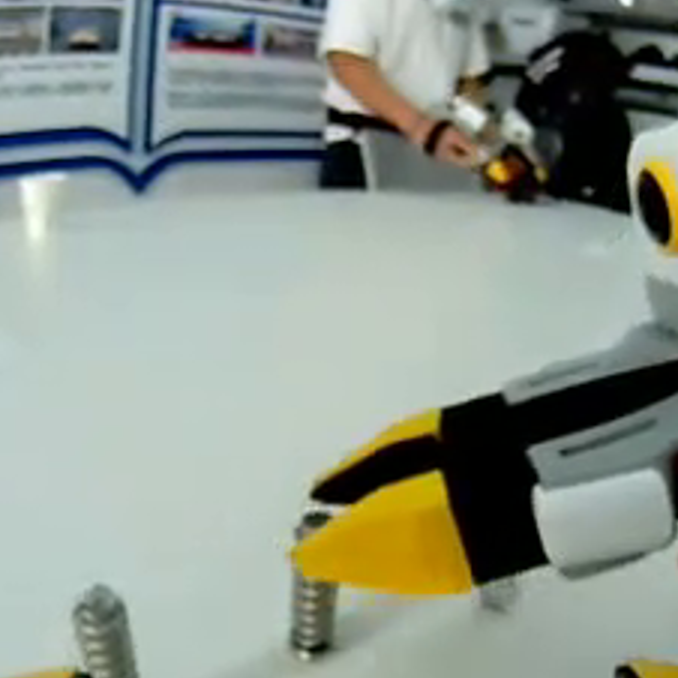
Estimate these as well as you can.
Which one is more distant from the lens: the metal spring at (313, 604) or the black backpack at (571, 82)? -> The black backpack.
